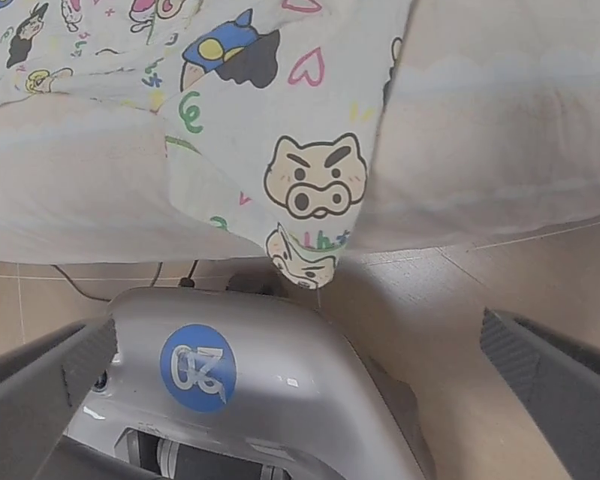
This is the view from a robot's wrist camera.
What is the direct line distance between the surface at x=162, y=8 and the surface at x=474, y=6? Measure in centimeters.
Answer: 19.0cm
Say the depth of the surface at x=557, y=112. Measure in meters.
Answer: 0.162m
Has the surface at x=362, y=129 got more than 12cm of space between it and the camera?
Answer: yes
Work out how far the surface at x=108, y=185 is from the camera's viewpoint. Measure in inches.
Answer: 10.0in
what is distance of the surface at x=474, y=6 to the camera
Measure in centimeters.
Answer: 16.1cm
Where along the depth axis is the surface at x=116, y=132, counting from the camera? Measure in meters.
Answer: 0.236m
